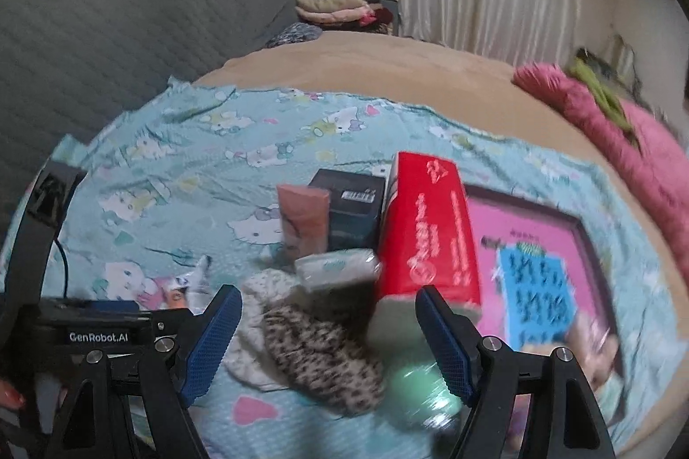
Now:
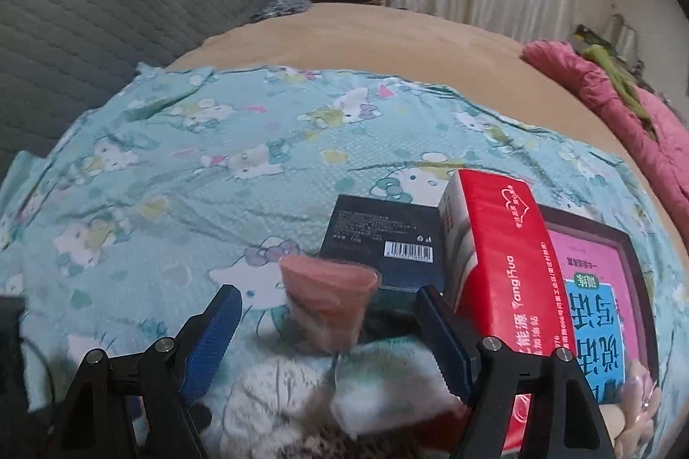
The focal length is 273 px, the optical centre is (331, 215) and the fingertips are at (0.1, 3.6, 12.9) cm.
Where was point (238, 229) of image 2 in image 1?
[251, 197]
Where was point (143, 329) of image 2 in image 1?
[173, 255]
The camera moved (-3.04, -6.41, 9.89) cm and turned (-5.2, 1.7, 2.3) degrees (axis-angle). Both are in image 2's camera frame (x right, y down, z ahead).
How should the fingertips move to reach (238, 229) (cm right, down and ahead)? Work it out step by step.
Match in image 1: (251, 197)
Lens distortion: small
Corrected for the turn = (251, 197) rotated by (5.2, -1.7, -2.3) degrees = (240, 175)
Shift in y = 175 - 229 = -54 px
Pixels from centre = 175 - 215 = -40 px
Depth = (focal length * move down - pixels from centre * move ahead) / shift = (273 * (-6.41) - (-40) * 9.89) / (-54) = (-1749.93 - (-395.6)) / (-54) = -1354.33 / (-54) = 25.1 cm
Right of the camera ~ -8.9 cm
Down from the camera ~ 1.4 cm
Offset = (right, down, depth) - fingertips = (-8.9, 1.4, 25.1) - (0.1, 3.6, 12.9) = (-9.0, -2.2, 12.2) cm
Between the fingers? no
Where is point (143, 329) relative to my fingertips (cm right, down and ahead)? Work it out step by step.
Match in image 1: (173, 255)
Lens distortion: too large to triangulate
Estimated depth ~ 17.0 cm
Right of the camera ~ -15.4 cm
Down from the camera ~ 9.4 cm
Offset = (right, down, depth) - fingertips = (-15.4, 9.4, 17.0) - (0.1, 3.6, 12.9) = (-15.5, 5.8, 4.1) cm
Between the fingers? no
